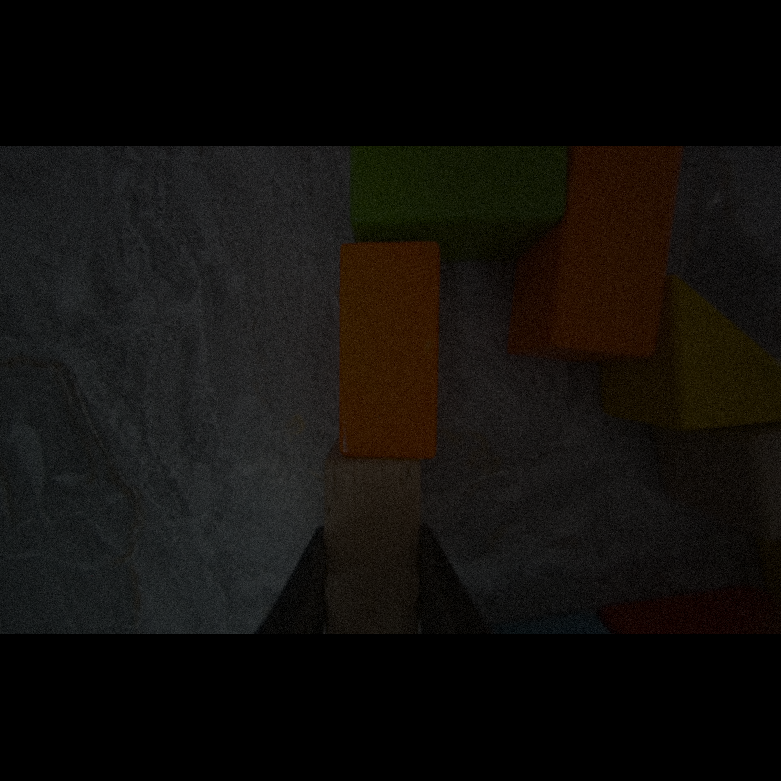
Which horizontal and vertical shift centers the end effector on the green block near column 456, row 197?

right by 2.2 cm / up by 9.8 cm

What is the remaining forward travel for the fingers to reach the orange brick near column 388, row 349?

approx. 1.3 cm

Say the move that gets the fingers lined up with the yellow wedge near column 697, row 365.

right by 8.8 cm / up by 5.9 cm

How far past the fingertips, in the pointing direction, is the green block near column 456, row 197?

approx. 2.7 cm

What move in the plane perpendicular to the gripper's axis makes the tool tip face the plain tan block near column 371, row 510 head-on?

left by 0.2 cm / up by 2.1 cm

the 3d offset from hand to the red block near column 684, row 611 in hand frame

right by 11.3 cm / down by 2.6 cm / back by 0.6 cm

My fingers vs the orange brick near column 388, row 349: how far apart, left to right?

right by 0.3 cm

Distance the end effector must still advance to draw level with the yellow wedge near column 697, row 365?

approx. 0.8 cm

